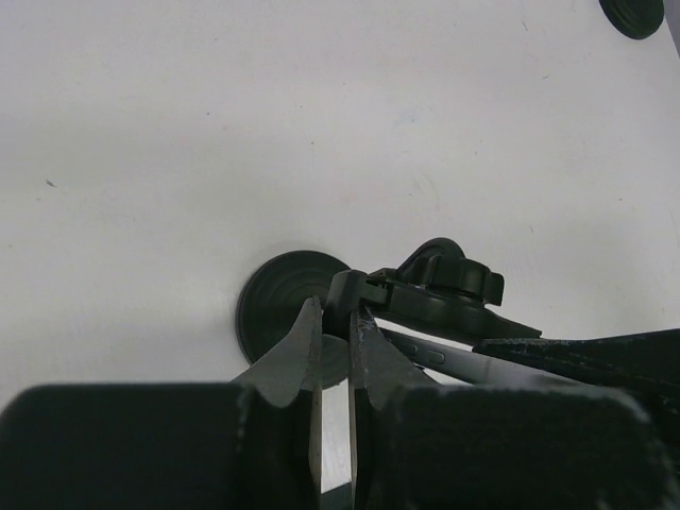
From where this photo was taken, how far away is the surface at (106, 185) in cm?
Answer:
30.1
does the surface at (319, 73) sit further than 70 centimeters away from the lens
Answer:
no
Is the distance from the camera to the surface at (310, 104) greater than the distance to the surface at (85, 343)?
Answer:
yes
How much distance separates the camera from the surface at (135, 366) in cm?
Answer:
28.9
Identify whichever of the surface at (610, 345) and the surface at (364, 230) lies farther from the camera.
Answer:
surface at (364, 230)
